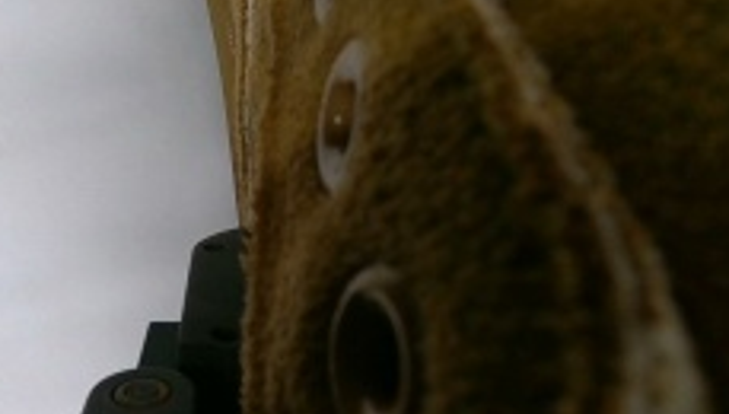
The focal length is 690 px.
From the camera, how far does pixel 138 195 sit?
16.9cm

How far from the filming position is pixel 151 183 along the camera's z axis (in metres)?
0.169

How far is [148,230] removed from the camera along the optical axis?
17.2cm

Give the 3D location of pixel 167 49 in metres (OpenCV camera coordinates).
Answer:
(-0.047, -0.038, 0.162)

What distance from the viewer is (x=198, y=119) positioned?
16.7 cm

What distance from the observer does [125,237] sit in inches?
6.74

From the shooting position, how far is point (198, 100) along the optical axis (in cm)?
16.6

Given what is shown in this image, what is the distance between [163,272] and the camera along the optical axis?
17.5cm

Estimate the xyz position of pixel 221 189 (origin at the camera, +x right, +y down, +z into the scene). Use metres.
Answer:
(-0.037, -0.004, 0.174)

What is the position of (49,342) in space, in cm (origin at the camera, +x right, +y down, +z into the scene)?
(-8.4, 3.6, 17.3)

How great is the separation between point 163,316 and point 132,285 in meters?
0.013

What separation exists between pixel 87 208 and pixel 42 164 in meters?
0.016

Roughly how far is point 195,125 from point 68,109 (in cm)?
3.1

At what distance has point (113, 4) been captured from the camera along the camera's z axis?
157mm

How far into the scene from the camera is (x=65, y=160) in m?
0.163
